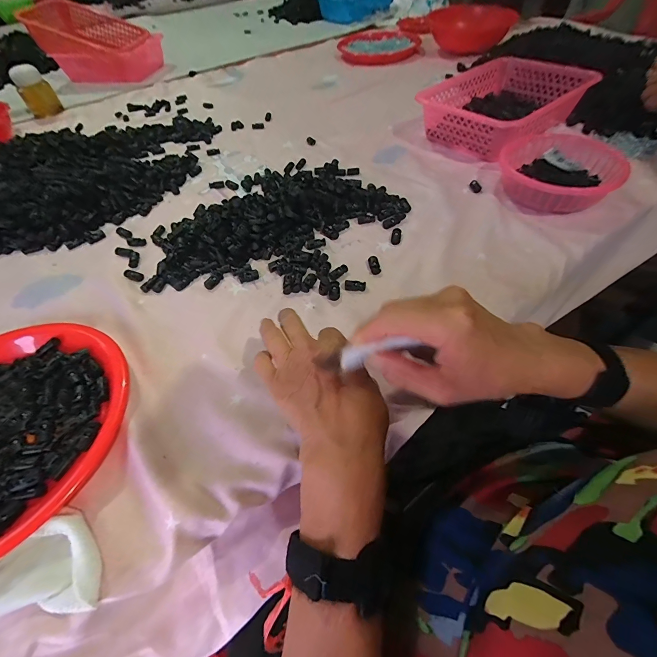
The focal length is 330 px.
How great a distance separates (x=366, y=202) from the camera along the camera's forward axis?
0.515m

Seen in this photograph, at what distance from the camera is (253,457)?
0.304 m

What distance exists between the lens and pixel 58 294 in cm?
45.2

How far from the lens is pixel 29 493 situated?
0.937 ft

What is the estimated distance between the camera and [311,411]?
240 mm

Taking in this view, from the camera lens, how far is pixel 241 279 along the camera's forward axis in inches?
17.61

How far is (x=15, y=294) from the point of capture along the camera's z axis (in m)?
0.455

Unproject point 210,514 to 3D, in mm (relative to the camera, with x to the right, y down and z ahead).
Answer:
(-98, 156, 277)

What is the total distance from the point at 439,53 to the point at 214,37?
37.13 inches

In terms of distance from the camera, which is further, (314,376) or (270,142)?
(270,142)

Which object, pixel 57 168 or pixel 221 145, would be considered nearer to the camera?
pixel 57 168

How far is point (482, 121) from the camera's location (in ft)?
1.759

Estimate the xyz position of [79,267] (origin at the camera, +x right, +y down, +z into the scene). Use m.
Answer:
(-0.366, -0.089, 0.487)

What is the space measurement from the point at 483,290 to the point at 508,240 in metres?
0.104

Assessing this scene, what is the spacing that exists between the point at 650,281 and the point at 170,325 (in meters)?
0.703

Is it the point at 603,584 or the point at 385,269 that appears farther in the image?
the point at 385,269

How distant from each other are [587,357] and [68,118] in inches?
46.09

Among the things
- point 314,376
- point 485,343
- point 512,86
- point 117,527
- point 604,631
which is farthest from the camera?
point 512,86

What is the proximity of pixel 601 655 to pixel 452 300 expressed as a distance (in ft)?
0.580

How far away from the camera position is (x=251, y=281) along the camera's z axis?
0.451m

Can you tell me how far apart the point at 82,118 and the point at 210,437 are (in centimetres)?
95.7

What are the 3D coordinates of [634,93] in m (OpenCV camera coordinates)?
(0.559, -0.429, 0.605)

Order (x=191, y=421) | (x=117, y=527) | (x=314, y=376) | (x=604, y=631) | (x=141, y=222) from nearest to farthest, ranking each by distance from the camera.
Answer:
(x=604, y=631), (x=314, y=376), (x=117, y=527), (x=191, y=421), (x=141, y=222)
